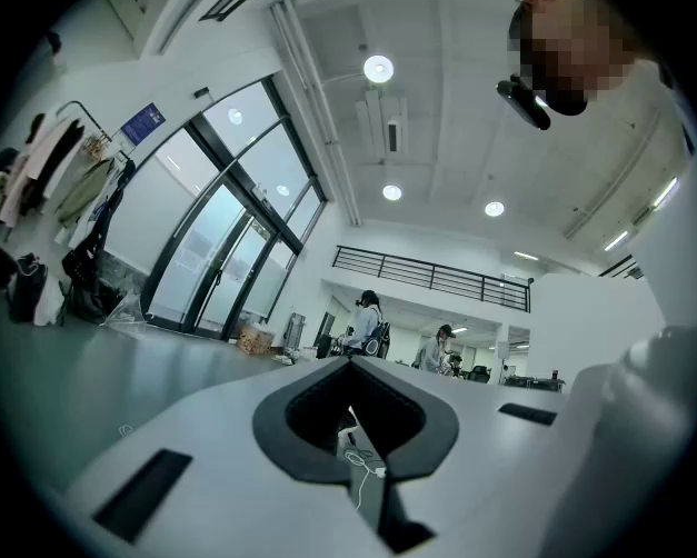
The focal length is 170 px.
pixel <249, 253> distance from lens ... 3.17 m
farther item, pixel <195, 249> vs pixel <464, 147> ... Pixel <464, 147>
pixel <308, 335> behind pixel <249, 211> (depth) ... 2.23 m
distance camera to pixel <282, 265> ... 4.12 m
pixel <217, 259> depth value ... 2.55 m
